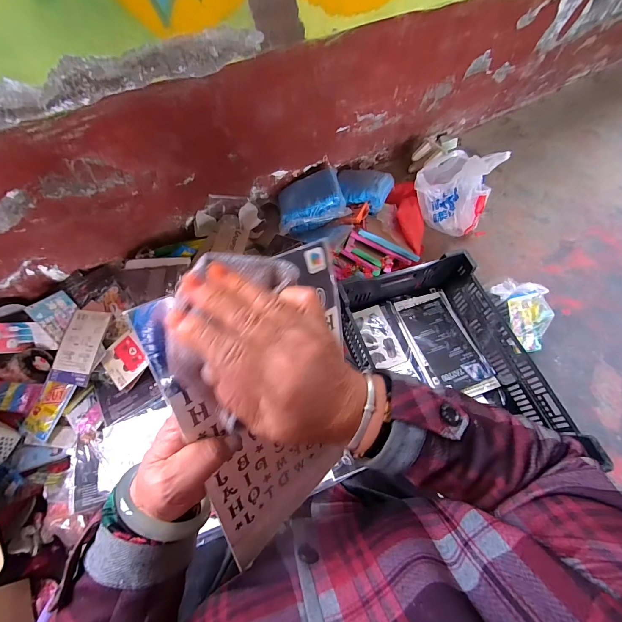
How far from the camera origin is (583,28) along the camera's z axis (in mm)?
1502

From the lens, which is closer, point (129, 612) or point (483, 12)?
point (129, 612)

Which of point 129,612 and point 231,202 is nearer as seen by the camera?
point 129,612

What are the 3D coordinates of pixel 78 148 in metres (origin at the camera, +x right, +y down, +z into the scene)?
(-0.498, -0.348, 0.665)

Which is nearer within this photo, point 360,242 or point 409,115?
point 360,242

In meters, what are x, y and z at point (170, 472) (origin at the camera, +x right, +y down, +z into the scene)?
(-0.091, 0.104, 0.197)

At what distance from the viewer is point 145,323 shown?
0.19 m

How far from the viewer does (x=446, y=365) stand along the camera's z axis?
895 mm

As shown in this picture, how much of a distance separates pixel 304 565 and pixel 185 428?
15.9cm

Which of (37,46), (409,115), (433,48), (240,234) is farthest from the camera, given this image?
(409,115)

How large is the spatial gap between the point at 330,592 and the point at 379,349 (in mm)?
713

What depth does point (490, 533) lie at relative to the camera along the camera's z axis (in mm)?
218

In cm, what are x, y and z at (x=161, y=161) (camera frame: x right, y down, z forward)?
(-38.3, -37.9, 79.3)

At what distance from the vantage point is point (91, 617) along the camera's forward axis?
0.21 m

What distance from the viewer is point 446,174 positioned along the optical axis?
46.39 inches

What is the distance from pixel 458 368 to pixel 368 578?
2.522ft

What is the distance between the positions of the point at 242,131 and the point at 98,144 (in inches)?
13.91

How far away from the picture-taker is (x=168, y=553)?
22.8cm

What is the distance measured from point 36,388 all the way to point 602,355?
1641mm

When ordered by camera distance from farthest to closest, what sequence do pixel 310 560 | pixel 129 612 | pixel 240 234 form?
pixel 240 234
pixel 310 560
pixel 129 612

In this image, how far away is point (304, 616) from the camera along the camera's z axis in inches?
8.37

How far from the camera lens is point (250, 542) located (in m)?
0.29

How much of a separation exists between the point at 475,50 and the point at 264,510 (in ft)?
5.14
